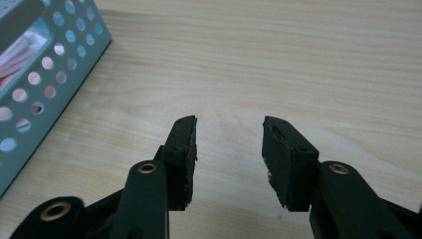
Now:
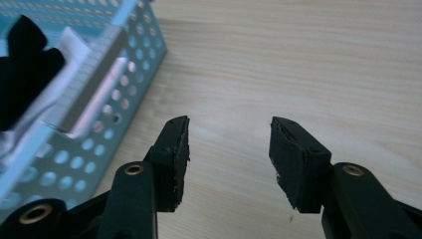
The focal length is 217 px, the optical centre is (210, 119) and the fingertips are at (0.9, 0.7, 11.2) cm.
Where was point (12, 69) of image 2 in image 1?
out of view
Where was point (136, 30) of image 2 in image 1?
[65, 7]
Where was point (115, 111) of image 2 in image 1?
[34, 98]
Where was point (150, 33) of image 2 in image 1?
[86, 15]
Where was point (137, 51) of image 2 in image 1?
[67, 32]
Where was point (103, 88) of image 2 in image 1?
[11, 65]
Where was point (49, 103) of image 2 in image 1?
out of view
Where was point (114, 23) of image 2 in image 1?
out of view
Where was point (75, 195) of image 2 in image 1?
out of view
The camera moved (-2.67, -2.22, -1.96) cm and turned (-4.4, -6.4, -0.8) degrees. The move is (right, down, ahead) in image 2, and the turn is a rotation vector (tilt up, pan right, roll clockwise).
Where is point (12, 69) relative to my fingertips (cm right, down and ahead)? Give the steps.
Same point in image 1: out of view, so can't triangulate
Depth by eye ≈ 19.3 cm
Right of the camera ≈ -17.8 cm
Down from the camera ≈ -4.4 cm
Offset = (right, down, depth) - fingertips = (-17.8, -4.4, 19.3) - (0.9, 0.7, 11.2) = (-18.7, -5.1, 8.1) cm
Would the fingertips close on that exact spot? no
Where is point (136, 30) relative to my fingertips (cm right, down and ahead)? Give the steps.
Same point in image 1: (65, 7)
Lens distortion: small
Without the rotation = (65, 7) rotated by (4.4, 6.4, 0.8) degrees = (94, -9)
Disparity in x = 94 - 136 = -42 px
Pixels from centre = 94 - 210 = -116 px
Depth = (focal length · move right - pixels from centre · move ahead) / disparity = (217 · (-2.67) - (-116) · (-1.96)) / (-42) = (-579.39 - 227.36) / (-42) = -806.75 / (-42) = 19.2 cm
Right of the camera = (x - centre x) · depth / focal length = (136 - 210) · 19.2 / 217 = -6.5 cm
Down from the camera = (y - centre y) · depth / focal length = (30 - 119) · 19.2 / 217 = -7.9 cm
Offset = (right, down, depth) - fingertips = (-6.5, -7.9, 19.2) - (0.9, 0.7, 11.2) = (-7.4, -8.6, 8.0) cm
Would the fingertips close on that exact spot? no
